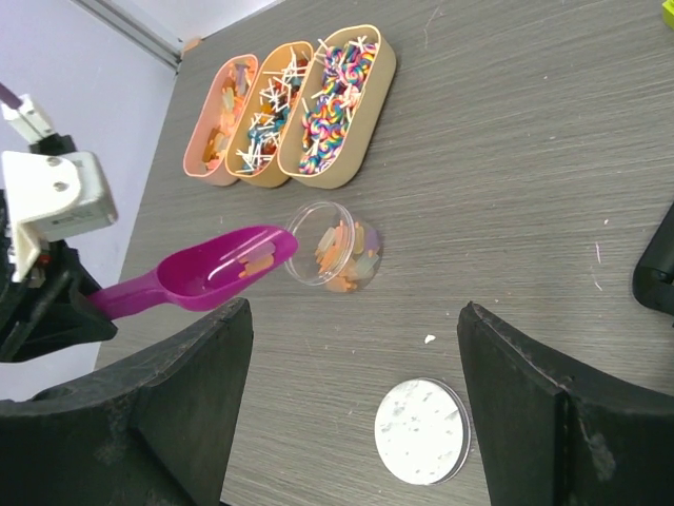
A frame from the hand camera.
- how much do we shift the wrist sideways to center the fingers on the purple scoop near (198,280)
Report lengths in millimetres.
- 139 mm left
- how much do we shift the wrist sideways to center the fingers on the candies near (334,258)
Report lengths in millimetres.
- 25 mm left
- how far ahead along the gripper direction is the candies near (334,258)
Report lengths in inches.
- approx. 8.4 in
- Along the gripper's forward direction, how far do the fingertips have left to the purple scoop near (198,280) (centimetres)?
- approx. 15.7 cm
